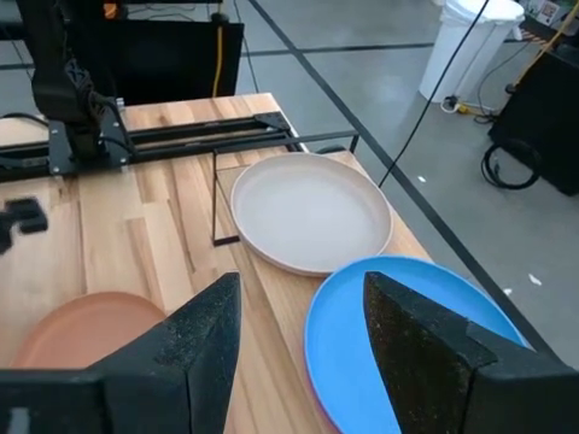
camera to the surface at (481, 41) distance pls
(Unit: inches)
~95.8 inches
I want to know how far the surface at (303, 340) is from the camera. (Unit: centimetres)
~33.0 centimetres
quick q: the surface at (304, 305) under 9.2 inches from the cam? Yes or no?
no
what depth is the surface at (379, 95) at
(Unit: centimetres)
~279.4 centimetres
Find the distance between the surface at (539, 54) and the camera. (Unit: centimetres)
~212.9 centimetres
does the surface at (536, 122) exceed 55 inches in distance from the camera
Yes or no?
yes
